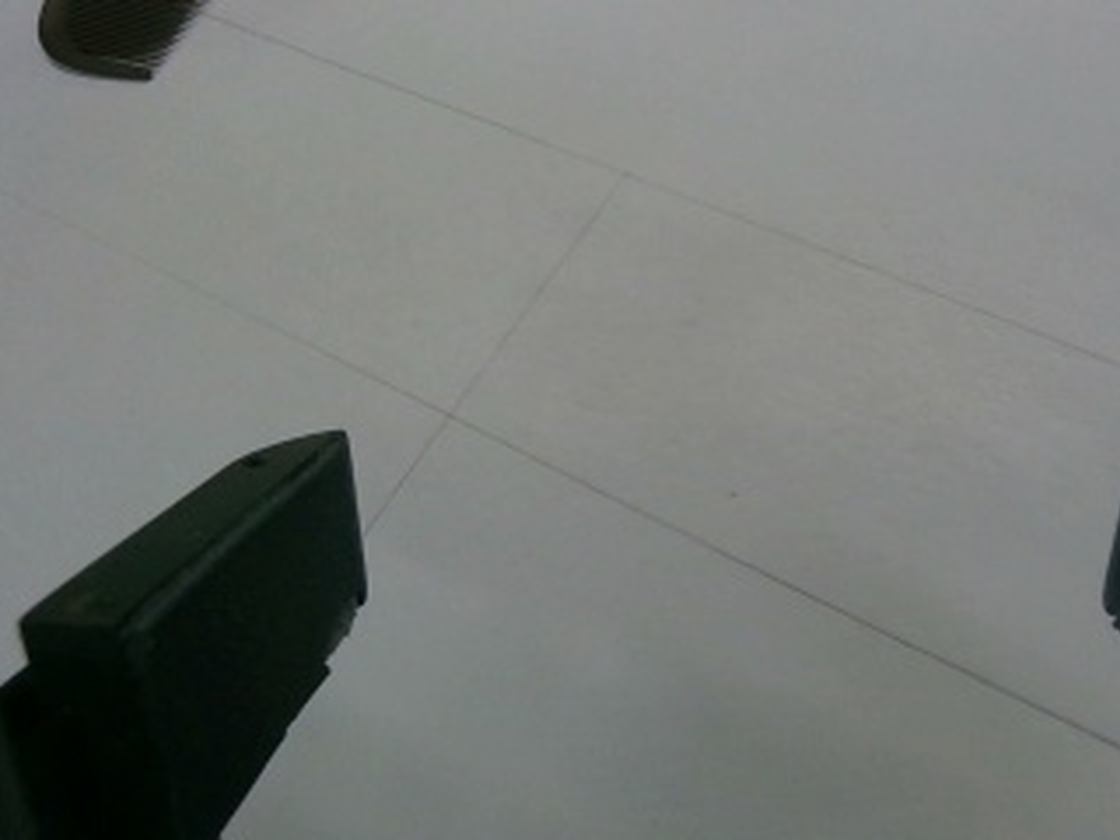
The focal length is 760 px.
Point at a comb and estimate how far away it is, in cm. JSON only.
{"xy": [106, 36], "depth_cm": 26.1}
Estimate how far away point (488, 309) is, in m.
0.210
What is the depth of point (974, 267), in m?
0.214
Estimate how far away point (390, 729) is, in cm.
16.3
